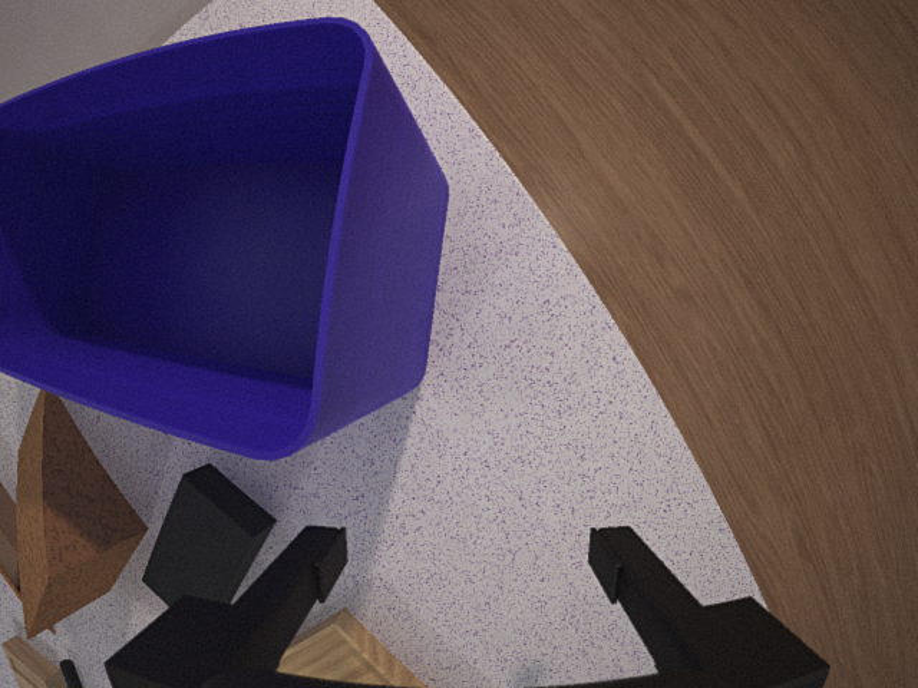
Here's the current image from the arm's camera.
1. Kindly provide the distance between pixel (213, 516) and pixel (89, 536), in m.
0.105
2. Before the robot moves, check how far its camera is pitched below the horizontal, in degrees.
82
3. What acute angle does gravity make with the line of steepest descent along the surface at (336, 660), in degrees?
90
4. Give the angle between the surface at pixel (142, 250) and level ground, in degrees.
0
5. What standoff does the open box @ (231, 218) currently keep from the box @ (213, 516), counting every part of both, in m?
0.063
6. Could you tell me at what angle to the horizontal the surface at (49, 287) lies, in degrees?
90
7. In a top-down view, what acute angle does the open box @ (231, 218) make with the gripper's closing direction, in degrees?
8
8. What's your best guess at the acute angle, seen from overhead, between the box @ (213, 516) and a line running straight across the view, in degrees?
56
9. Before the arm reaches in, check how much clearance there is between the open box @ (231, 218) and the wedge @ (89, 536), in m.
0.073
